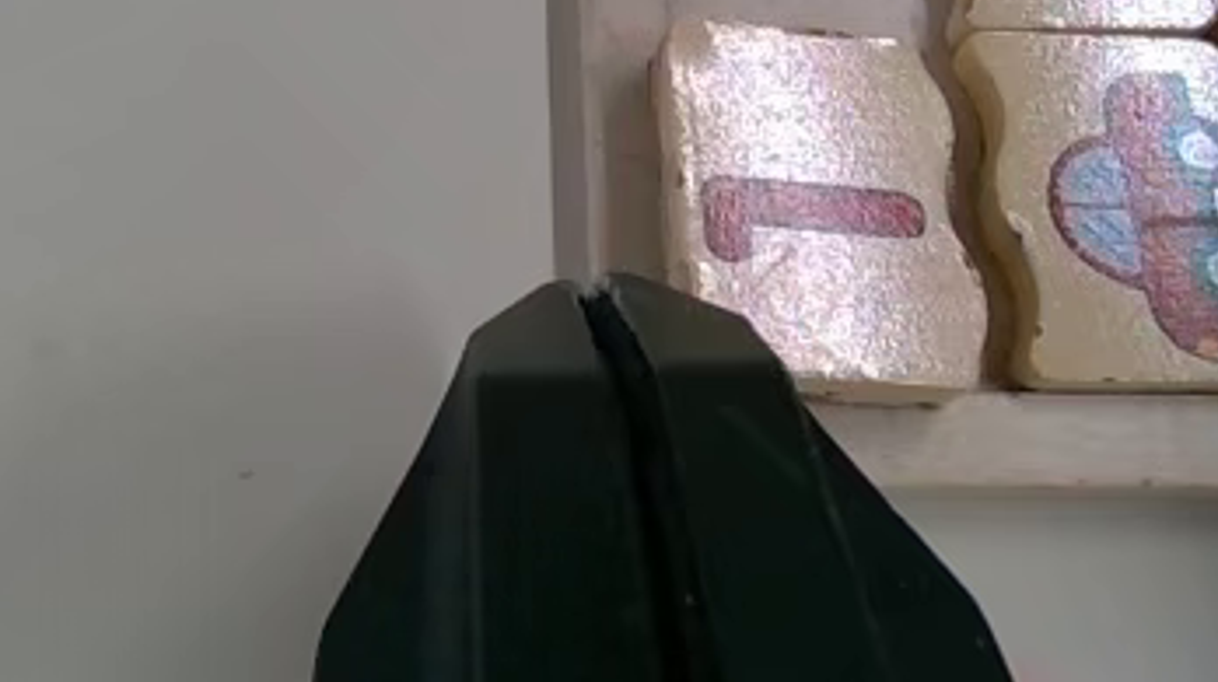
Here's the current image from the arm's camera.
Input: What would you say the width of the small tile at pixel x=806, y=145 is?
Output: 2.7 centimetres.
